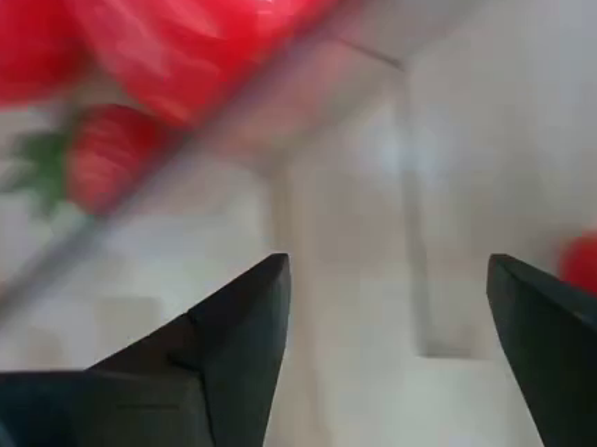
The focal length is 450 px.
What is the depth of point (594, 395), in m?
0.07
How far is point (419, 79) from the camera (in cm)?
12.3
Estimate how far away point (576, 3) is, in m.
0.11
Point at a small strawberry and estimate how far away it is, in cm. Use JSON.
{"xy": [85, 161], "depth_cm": 11.3}
